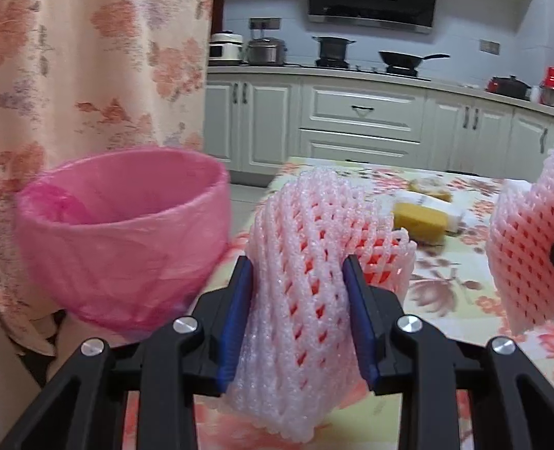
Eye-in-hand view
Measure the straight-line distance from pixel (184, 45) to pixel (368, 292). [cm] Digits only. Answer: 69.1
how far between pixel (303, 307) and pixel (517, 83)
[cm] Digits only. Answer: 218.2
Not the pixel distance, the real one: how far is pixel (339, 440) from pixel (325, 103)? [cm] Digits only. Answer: 180.0
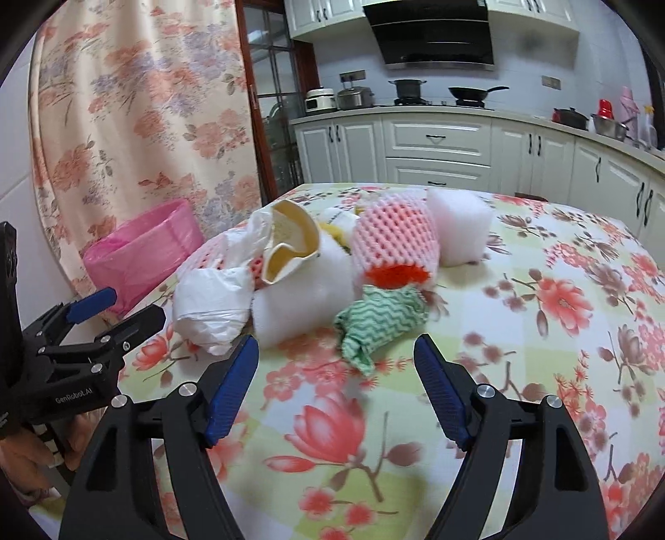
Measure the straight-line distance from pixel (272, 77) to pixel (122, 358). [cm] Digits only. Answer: 243.8
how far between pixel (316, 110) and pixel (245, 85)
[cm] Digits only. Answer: 136.3
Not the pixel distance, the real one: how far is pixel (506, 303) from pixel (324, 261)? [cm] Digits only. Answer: 16.9
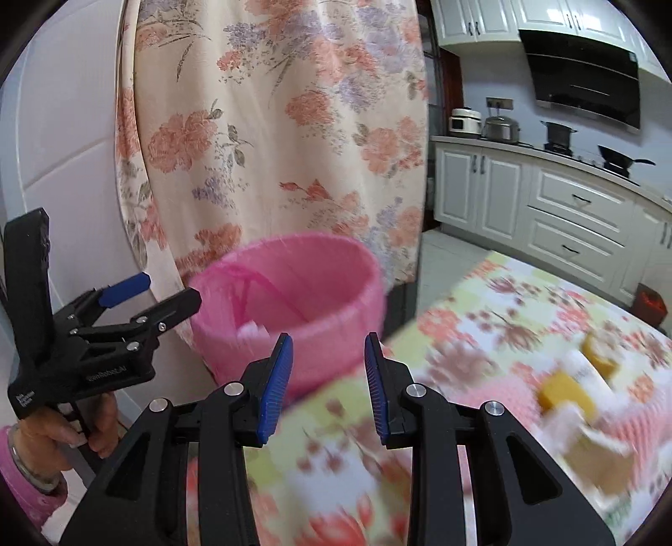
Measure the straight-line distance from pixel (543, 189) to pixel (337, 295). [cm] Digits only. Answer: 153.6
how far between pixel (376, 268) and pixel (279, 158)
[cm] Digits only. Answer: 28.0
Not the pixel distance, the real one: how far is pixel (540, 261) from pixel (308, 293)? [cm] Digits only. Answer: 162.8
